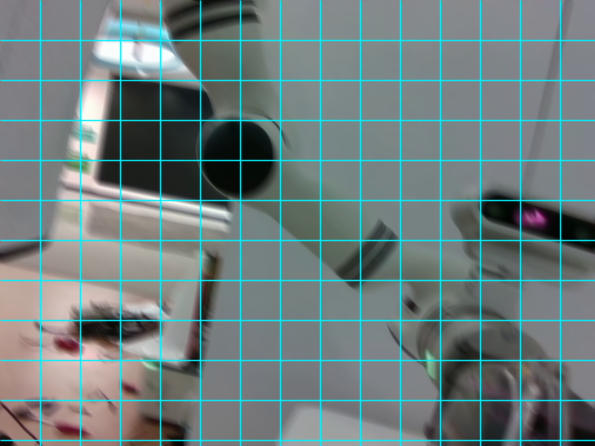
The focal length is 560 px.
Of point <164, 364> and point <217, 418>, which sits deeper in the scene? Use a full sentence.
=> For point <164, 364> versus point <217, 418>, the deeper object is point <164, 364>.
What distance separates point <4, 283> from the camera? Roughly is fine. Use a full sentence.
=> Point <4, 283> has a depth from the camera of 3.7 m.
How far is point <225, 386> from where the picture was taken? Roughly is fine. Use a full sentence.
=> The distance from the camera to point <225, 386> comes out to 0.8 m.
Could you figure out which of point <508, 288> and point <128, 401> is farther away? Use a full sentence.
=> For point <508, 288> versus point <128, 401>, the deeper object is point <128, 401>.
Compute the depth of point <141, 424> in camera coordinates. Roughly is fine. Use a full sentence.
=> The photo places point <141, 424> at a depth of 2.2 m.
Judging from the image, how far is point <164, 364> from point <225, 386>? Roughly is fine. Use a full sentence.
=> Going straight from point <164, 364> to point <225, 386> covers 1.5 m.
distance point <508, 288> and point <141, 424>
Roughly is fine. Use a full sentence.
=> Measured in 3D, the distance from point <508, 288> to point <141, 424> is 2.1 m.
